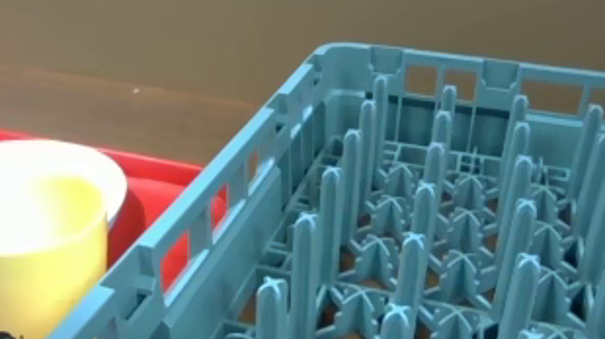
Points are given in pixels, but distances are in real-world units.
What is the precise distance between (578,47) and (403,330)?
0.386 m

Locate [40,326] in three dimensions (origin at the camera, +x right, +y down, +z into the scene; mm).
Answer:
(-123, 73, 306)

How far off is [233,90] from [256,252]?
1.022 feet

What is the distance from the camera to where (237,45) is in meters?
0.650

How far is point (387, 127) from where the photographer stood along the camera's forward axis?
0.529 m

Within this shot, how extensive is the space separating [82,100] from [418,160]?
0.358 metres

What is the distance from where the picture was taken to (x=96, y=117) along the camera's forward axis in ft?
2.047

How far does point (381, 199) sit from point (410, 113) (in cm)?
10.9

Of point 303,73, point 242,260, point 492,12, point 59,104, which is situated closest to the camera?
point 242,260

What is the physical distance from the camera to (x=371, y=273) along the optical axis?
0.395 meters

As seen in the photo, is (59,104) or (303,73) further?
(59,104)

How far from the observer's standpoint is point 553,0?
1.774ft

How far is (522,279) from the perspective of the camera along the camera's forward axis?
286 millimetres

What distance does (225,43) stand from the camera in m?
0.653

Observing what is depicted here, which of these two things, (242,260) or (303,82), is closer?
(242,260)

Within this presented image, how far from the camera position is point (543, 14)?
0.548 metres

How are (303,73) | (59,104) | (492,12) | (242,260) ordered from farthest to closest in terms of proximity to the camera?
(59,104), (492,12), (303,73), (242,260)

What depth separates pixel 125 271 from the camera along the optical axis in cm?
25.7

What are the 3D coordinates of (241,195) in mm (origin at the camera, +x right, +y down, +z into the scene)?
(-35, 15, 370)

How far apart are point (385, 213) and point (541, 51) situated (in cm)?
24.9

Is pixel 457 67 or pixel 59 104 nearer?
pixel 457 67

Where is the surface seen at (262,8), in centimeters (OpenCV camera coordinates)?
(-3.9, -16.0, 62.4)

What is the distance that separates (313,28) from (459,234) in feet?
0.916
